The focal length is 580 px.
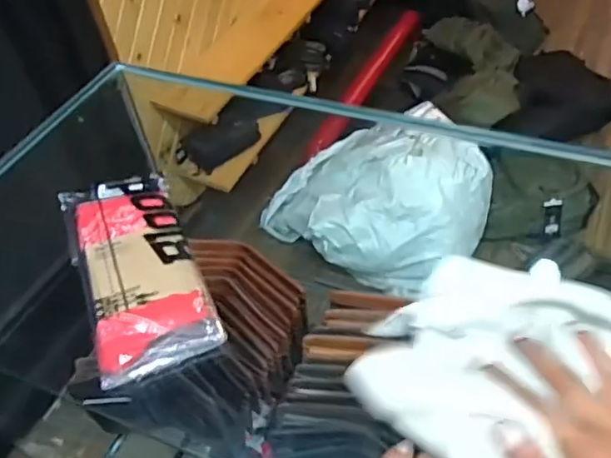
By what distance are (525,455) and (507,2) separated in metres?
2.387

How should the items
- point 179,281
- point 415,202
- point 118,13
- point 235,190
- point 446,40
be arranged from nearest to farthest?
point 179,281
point 118,13
point 415,202
point 235,190
point 446,40

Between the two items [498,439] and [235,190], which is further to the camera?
[235,190]

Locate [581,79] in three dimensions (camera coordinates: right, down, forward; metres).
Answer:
(0.990, -0.536, 2.075)

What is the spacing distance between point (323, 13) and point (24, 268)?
54.58 inches

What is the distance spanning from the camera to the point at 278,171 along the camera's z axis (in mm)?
2004

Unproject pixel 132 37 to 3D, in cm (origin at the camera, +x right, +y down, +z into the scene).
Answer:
(-43.9, -48.8, 147.2)

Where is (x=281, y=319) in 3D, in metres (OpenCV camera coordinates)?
(-0.028, 0.107, 0.685)

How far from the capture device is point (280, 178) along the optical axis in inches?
79.14

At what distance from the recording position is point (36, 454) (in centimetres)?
102.4

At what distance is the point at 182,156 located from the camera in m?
1.783

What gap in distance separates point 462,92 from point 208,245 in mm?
1398

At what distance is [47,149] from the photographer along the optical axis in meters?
1.312

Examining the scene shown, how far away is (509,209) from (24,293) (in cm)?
144.7

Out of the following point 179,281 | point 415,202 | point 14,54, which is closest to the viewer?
point 179,281

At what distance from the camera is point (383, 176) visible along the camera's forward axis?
170.6cm

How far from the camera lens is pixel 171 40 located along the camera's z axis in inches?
63.04

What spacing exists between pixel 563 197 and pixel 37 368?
162.4cm

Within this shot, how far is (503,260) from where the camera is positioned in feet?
6.259

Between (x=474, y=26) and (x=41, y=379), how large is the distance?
1902 mm

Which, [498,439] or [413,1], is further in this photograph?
[413,1]

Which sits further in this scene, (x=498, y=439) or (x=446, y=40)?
(x=446, y=40)

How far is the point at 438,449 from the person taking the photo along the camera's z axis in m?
0.337
